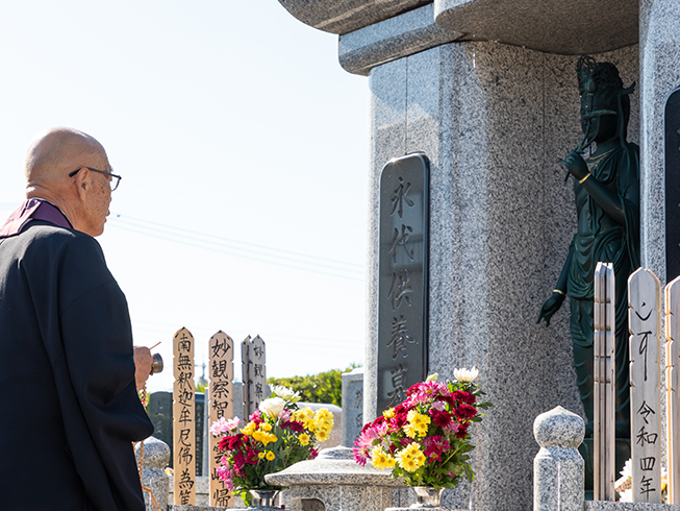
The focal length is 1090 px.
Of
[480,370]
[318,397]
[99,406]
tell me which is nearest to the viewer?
[99,406]

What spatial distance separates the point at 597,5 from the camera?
6730 mm

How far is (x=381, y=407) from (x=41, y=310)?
15.7 ft

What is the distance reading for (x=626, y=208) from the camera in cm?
667

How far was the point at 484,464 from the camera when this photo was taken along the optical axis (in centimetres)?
677

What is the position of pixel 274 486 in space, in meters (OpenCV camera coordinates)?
(-0.37, 1.30, 6.17)

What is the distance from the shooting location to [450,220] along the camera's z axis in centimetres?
704

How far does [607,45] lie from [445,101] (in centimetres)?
120

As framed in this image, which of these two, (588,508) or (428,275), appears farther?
(428,275)

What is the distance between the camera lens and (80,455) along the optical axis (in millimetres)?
2641

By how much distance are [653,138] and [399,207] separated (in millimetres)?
1893

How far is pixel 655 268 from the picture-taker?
19.4 feet

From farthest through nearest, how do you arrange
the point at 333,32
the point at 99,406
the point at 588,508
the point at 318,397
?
the point at 318,397 → the point at 333,32 → the point at 588,508 → the point at 99,406

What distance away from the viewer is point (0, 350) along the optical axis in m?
2.69

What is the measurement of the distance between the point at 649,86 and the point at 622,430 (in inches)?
79.2

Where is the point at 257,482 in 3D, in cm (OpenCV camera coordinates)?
(-47, 128, 619)

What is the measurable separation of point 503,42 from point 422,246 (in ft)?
4.80

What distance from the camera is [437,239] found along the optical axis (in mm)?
7104

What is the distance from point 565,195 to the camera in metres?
7.48

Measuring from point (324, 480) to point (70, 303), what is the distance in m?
3.08

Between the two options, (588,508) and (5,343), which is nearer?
(5,343)

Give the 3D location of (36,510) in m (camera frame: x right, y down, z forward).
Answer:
(-0.72, 0.61, 2.60)

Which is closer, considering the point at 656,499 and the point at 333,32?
the point at 656,499
